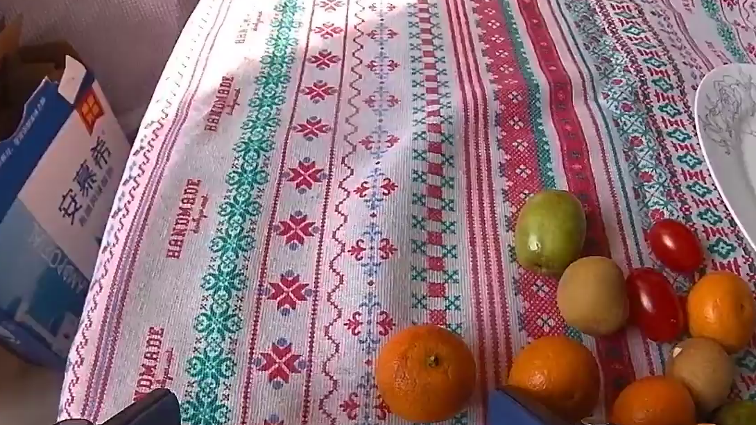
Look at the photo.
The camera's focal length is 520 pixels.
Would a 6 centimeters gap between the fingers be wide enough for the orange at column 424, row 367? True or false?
True
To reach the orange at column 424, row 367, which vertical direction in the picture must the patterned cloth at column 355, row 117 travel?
Down
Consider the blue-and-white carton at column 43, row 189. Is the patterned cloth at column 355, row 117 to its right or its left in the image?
Right
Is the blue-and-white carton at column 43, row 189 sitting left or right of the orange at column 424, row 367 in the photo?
Left
